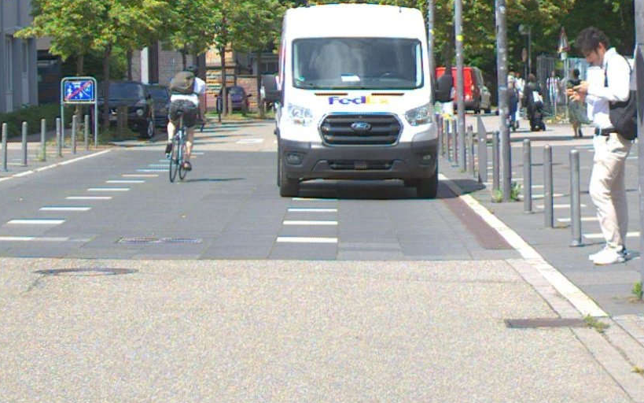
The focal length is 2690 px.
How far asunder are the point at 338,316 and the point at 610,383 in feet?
11.6

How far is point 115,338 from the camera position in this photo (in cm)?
1505

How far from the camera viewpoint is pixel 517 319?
53.7ft

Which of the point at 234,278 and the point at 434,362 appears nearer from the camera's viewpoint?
the point at 434,362

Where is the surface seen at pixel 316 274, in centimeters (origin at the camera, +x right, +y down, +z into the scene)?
(-4, 53, 1996)

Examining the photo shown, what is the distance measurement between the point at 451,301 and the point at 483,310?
1.58 ft

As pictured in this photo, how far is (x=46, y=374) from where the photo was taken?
1333cm

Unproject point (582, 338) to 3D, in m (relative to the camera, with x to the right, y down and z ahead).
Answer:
(1.46, 0.76, 15.17)

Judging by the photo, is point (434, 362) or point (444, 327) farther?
point (444, 327)

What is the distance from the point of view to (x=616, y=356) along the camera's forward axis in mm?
14340

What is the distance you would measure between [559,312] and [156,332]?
272 centimetres

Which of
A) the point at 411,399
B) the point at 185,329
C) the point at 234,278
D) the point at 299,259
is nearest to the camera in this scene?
the point at 411,399

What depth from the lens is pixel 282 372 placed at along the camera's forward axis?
1349 cm

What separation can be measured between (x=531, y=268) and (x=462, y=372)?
6681 millimetres

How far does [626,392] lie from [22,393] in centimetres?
283

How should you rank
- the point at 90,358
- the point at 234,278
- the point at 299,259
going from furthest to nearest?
the point at 299,259
the point at 234,278
the point at 90,358

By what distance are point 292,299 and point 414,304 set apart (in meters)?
0.83

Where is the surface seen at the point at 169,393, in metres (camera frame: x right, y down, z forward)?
(-0.72, 0.89, 12.64)

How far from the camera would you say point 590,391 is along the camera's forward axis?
42.2 ft

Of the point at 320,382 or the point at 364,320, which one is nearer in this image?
the point at 320,382

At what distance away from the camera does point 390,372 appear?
44.7ft

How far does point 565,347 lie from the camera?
14799 millimetres

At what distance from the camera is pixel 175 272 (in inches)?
785
